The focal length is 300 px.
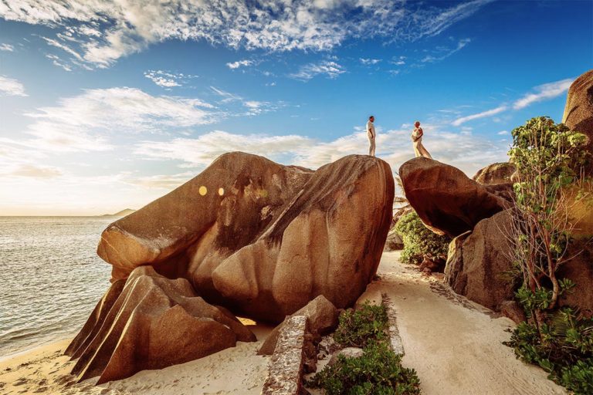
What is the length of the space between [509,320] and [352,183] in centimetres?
625

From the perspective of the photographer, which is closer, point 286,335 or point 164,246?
point 286,335

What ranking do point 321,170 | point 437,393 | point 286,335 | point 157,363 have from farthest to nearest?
point 321,170
point 157,363
point 286,335
point 437,393

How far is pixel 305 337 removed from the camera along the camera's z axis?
23.7 feet

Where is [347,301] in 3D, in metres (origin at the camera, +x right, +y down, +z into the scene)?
(1.86, 3.81, 11.12)

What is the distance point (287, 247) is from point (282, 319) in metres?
2.71

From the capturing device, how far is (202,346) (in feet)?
29.6

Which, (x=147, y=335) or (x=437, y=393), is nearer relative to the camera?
(x=437, y=393)

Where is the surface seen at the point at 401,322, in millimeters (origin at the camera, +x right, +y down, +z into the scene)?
(3158, 3737, 9078)

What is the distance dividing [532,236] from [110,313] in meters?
12.8

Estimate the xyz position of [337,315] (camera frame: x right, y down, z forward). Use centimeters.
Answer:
(125, 364, 937)

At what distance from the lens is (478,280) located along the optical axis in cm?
1052

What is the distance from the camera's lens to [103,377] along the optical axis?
8.09 meters

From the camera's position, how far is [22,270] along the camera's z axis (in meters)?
26.0

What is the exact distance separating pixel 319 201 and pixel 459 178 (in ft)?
18.3

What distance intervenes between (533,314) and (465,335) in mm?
1711

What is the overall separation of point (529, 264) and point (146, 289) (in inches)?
439

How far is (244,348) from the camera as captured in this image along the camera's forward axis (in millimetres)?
9328

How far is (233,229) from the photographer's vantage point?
1305 cm

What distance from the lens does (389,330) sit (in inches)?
337

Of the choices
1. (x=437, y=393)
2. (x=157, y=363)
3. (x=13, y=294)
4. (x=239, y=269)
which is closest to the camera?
(x=437, y=393)

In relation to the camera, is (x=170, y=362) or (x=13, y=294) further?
(x=13, y=294)

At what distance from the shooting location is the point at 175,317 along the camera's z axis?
884cm
